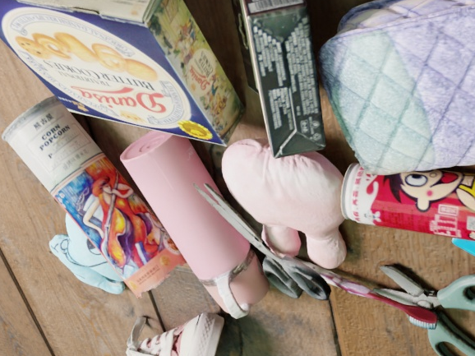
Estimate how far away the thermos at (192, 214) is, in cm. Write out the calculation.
Opposite edges: (144, 134), (254, 304)
True size across the line of sight ≈ 19.9 cm
Apparent size = sqrt((254 - 144)^2 + (304 - 134)^2) = 202 px
Focal length ≈ 750 px
Depth = focal length * true size / apparent size = 750 * 19.9 / 202 = 73.9 cm
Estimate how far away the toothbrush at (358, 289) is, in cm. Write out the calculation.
Opposite edges: (278, 260), (436, 323)
True size across the line of sight ≈ 16.6 cm
Apparent size = sqrt((436 - 278)^2 + (323 - 260)^2) = 170 px
Depth = focal length * true size / apparent size = 750 * 16.6 / 170 = 73.2 cm
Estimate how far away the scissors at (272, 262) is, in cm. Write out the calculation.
Opposite edges: (196, 189), (329, 296)
True size across the line of sight ≈ 16.4 cm
Apparent size = sqrt((329 - 196)^2 + (296 - 189)^2) = 171 px
Depth = focal length * true size / apparent size = 750 * 16.4 / 171 = 71.9 cm
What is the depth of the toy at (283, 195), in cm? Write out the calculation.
Opposite edges: (316, 151), (317, 264)
True size across the line of sight ≈ 10.3 cm
Apparent size = sqrt((317 - 316)^2 + (264 - 151)^2) = 113 px
Depth = focal length * true size / apparent size = 750 * 10.3 / 113 = 68.4 cm
